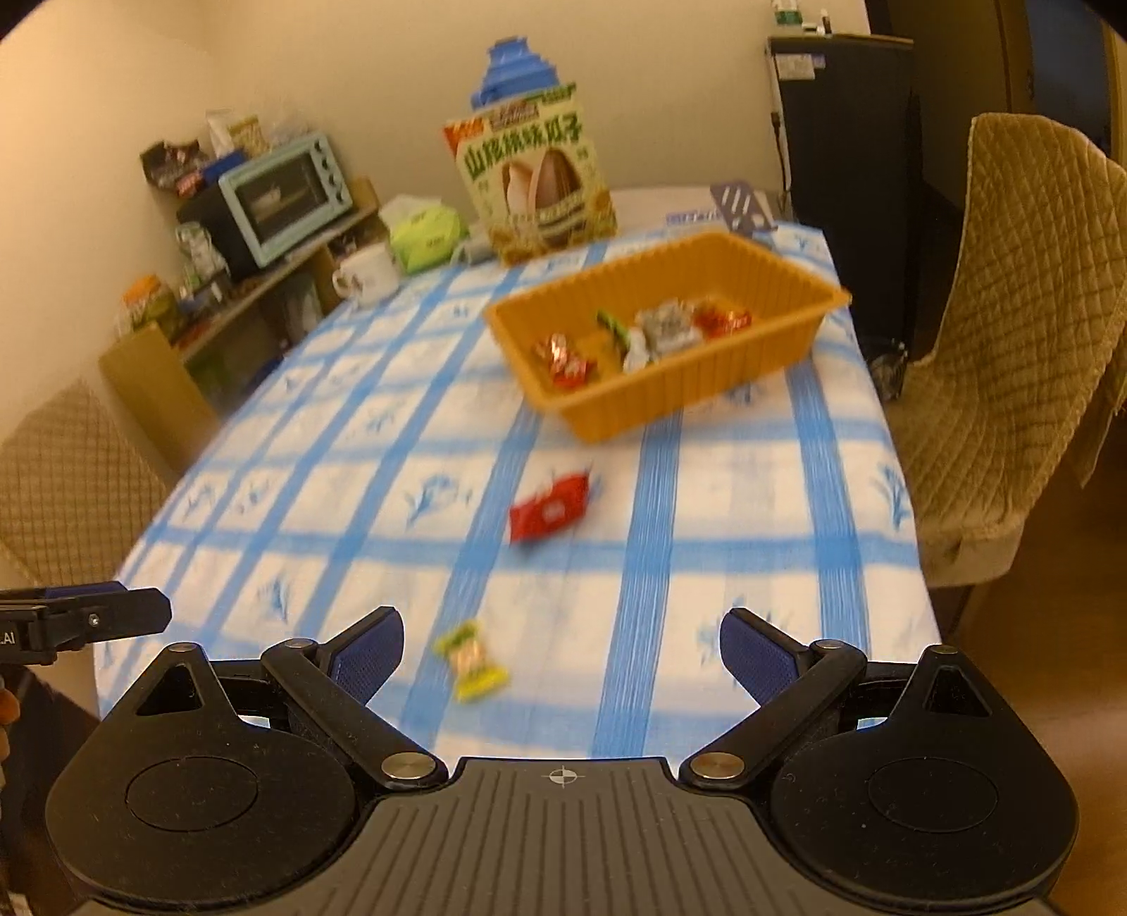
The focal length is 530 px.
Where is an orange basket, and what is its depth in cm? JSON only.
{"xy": [766, 282], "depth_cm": 45.5}
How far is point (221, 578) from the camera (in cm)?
42.3
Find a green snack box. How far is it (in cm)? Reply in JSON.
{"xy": [534, 182], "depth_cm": 66.6}
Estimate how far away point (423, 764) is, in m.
0.057
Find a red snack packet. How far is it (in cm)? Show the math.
Position in the image: (550, 508)
Edge pixels: (509, 535), (590, 486)
Span in the image = sqrt((590 - 509)^2 + (535 - 486)^2) = 95 px
Real span: about 6.3 cm
Distance = focal length * real span / span in the image = 530 * 6.3 / 95 = 35.1 cm
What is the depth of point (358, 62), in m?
1.102
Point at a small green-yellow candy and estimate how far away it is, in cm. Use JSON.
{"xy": [470, 659], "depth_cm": 29.4}
